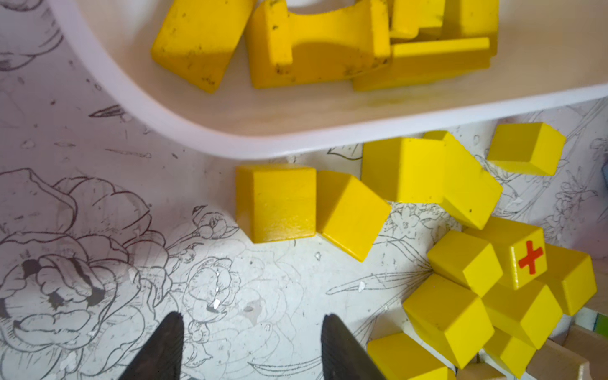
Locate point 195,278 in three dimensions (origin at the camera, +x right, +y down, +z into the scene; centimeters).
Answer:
(-5.5, 4.1, 13.6)

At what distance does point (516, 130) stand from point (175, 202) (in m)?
0.212

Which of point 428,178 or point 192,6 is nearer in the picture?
point 192,6

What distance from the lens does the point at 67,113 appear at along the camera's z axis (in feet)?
0.332

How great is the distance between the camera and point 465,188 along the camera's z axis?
0.187 metres

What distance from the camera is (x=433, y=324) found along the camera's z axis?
17.9 centimetres

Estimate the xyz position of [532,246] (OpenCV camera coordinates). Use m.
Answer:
(0.133, 0.030, 0.197)

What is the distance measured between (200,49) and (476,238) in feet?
0.611

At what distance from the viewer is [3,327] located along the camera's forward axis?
0.101 metres

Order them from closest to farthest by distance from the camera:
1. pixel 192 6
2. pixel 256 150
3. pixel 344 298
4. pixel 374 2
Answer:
pixel 256 150
pixel 192 6
pixel 374 2
pixel 344 298

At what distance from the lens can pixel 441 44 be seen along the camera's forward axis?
0.139m

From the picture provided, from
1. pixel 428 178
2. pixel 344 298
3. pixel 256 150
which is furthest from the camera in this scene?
pixel 344 298

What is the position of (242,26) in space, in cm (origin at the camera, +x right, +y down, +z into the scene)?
(-2.6, -6.5, 11.2)

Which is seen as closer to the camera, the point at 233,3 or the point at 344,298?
the point at 233,3

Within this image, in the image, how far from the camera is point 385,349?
0.185 m

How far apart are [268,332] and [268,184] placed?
0.086 metres

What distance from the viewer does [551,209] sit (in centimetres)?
25.5

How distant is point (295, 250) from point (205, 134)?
0.104m

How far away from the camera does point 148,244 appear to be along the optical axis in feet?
0.405

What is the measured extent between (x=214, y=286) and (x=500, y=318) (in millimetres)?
187

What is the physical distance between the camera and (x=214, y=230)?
13.7 centimetres

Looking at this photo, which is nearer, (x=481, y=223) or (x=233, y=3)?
(x=233, y=3)

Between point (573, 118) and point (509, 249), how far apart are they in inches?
5.27
